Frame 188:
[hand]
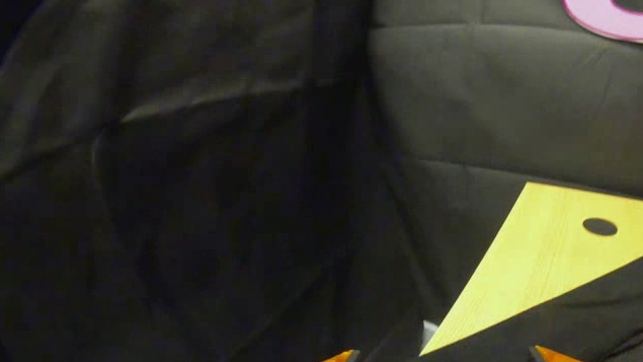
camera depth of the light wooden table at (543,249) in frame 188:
284 mm
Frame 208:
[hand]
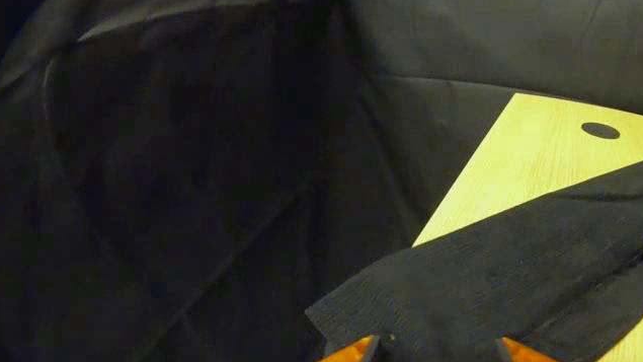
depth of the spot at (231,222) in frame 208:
441 mm
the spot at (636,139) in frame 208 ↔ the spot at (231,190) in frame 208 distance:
539 mm
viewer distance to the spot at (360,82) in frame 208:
699 mm
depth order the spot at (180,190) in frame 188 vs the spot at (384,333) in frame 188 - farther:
the spot at (384,333) in frame 188
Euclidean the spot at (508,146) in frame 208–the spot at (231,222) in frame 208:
368 mm
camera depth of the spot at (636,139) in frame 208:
247 mm
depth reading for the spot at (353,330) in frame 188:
707 mm
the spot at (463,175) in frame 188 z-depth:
645 mm
